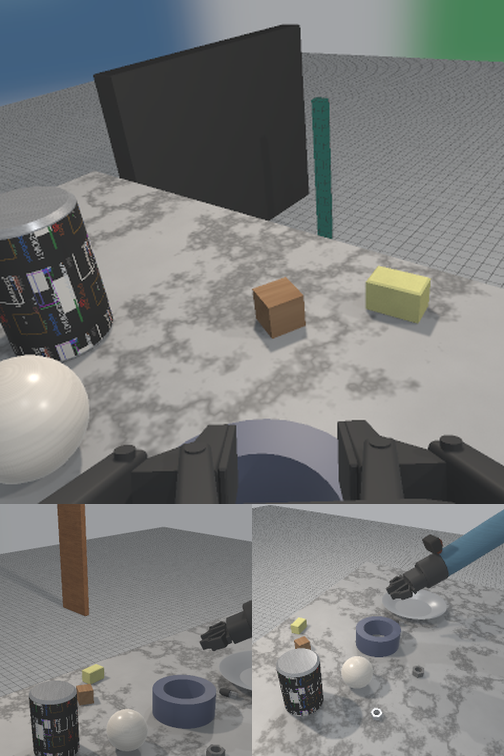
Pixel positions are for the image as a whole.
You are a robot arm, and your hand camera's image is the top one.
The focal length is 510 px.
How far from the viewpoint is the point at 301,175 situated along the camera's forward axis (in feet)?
7.139

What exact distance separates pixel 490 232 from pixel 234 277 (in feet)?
5.434

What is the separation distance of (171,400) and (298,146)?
73.75 inches

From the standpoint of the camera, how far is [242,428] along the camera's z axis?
0.791ft

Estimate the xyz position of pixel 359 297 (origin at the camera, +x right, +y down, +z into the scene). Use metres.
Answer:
(0.085, 0.036, 0.397)

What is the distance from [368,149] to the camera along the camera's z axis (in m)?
2.684

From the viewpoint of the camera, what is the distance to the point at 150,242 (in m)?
0.513

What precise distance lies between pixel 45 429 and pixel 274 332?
0.536 ft

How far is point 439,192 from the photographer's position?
7.056 ft

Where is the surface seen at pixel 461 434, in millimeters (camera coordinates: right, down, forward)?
(118, 102, 279)

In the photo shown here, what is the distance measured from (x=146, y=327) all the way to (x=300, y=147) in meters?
1.813

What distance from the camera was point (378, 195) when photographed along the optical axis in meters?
2.192

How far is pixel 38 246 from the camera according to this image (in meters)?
0.323

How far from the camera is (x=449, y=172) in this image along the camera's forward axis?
2316mm

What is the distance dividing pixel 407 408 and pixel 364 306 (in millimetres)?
102

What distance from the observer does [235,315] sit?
395 mm

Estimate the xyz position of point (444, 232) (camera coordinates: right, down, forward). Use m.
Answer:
(0.722, -0.077, 1.865)
